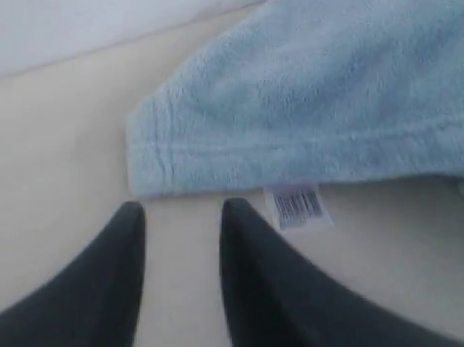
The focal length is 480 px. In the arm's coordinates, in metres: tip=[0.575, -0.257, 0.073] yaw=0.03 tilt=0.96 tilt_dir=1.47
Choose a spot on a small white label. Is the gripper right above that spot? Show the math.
Small white label: at (297, 206)
Spot straight below the gripper: (147, 331)
Gap right in the picture ≈ 0.071 m
Gap up in the picture ≈ 0.060 m
Picture right, in the arm's axes = (cos(yaw), sin(yaw)) = (cos(0.03), sin(0.03)) = (1.000, 0.030)
Picture up, in the arm's axes = (-sin(yaw), cos(yaw)) = (-0.030, 1.000)
Move = gap right × picture right + gap up × picture up = 0.071 × (1.000, 0.030) + 0.060 × (-0.030, 1.000) = (0.069, 0.062) m
Target = tip + move = (0.575, -0.257) + (0.069, 0.062) = (0.644, -0.195) m
Distance to move = √(0.069² + 0.062²) = 0.093 m
Lined up (within 0.02 m)? 0.093 ≥ 0.02, so no
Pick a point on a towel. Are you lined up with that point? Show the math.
Towel: at (359, 77)
Spot straight below the gripper: (147, 331)
Gap right in the picture ≈ 0.092 m
Gap up in the picture ≈ 0.108 m
Picture right, in the arm's axes = (cos(yaw), sin(yaw)) = (cos(0.03), sin(0.03)) = (1.000, 0.030)
Picture up, in the arm's axes = (-sin(yaw), cos(yaw)) = (-0.030, 1.000)
Move = gap right × picture right + gap up × picture up = 0.092 × (1.000, 0.030) + 0.108 × (-0.030, 1.000) = (0.089, 0.111) m
Target = tip + move = (0.575, -0.257) + (0.089, 0.111) = (0.664, -0.146) m
Distance to move = √(0.089² + 0.111²) = 0.142 m
Lined up (within 0.02 m)? 0.142 ≥ 0.02, so no
